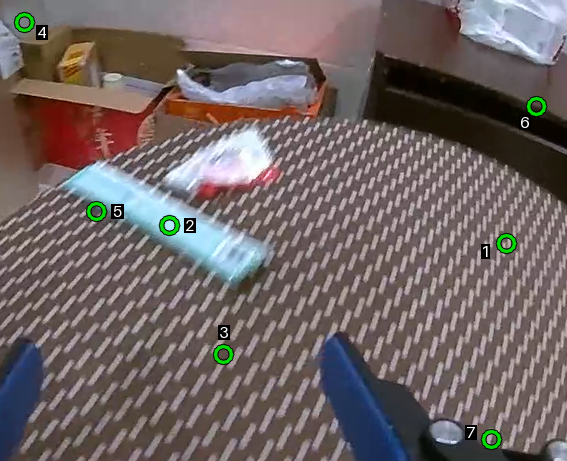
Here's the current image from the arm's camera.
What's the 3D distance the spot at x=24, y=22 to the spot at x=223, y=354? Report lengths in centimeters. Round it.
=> 137cm.
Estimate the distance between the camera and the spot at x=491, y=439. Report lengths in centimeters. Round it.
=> 20cm.
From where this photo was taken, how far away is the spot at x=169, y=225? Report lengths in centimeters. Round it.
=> 26cm.
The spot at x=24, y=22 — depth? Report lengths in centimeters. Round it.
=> 111cm.
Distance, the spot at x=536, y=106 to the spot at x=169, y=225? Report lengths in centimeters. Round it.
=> 64cm.
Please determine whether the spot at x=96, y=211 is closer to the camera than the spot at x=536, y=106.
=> Yes.
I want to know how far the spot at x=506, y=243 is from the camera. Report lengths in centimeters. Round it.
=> 30cm.
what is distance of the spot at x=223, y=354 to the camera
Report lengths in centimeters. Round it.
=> 22cm.
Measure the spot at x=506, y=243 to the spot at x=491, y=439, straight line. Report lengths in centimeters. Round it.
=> 15cm.
